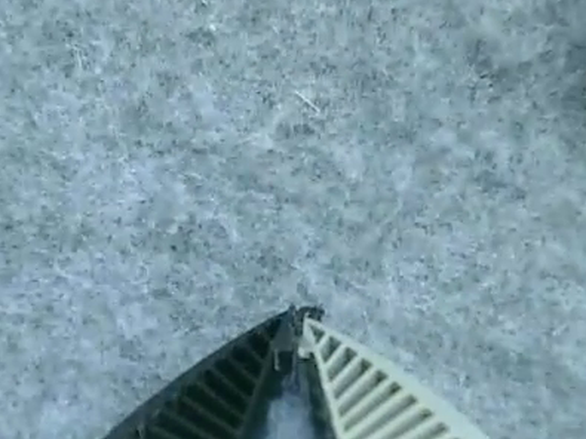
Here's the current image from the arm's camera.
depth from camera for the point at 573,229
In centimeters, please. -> 12.6 cm
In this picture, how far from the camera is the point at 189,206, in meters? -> 0.138 m
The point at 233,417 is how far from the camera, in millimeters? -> 103 mm
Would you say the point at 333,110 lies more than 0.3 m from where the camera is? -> no
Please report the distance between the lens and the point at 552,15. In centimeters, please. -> 12.9 cm
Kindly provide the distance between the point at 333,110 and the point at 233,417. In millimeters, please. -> 64 mm
